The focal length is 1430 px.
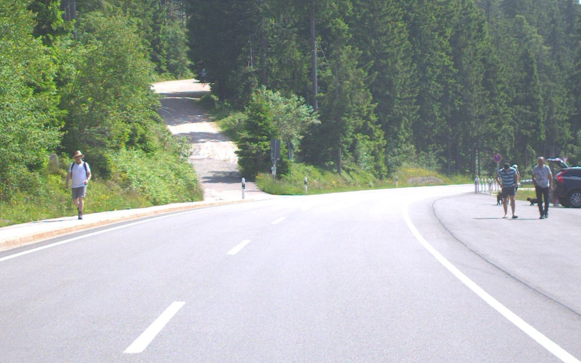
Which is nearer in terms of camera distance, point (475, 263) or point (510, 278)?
point (510, 278)

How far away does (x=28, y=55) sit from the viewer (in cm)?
3943

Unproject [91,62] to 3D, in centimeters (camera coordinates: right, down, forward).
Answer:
(-760, -452, 5448)

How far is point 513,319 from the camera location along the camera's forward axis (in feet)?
46.6

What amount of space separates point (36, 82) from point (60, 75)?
9.08 meters

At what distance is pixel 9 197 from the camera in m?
37.9

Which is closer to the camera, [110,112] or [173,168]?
[110,112]

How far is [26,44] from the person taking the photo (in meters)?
35.0

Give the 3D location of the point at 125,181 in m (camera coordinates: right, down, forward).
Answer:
(-6.35, -0.01, 54.91)

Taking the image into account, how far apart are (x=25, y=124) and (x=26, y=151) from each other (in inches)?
48.6

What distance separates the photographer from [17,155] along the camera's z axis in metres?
36.3

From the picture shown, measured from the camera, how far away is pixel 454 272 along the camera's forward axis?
65.8 feet

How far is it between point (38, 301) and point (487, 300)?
4.99 meters

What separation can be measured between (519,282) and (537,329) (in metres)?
5.19

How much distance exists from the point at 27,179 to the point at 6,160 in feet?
10.6

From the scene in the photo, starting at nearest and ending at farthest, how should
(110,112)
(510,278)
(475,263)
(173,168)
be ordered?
(510,278)
(475,263)
(110,112)
(173,168)

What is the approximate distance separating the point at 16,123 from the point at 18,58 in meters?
2.56

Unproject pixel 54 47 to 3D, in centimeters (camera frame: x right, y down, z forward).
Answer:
(-803, -452, 4838)

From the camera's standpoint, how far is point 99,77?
5387cm

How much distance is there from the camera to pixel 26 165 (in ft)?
124

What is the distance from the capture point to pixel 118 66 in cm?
5415

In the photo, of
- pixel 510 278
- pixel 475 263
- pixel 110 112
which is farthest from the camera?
pixel 110 112
